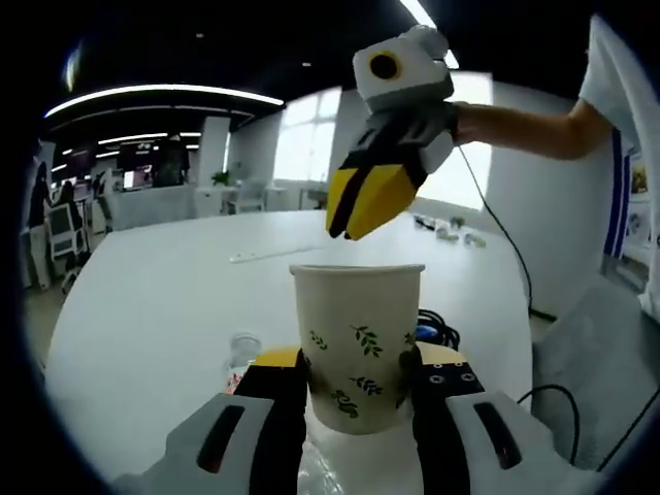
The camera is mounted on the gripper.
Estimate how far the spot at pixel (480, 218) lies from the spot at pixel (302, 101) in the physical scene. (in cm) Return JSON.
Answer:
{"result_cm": 363.3}
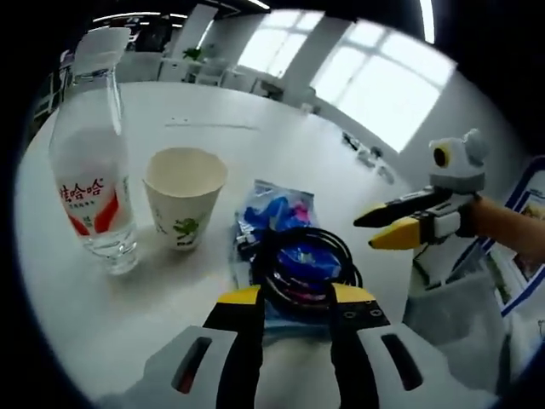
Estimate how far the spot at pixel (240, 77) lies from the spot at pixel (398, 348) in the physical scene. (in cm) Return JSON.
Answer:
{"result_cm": 344.8}
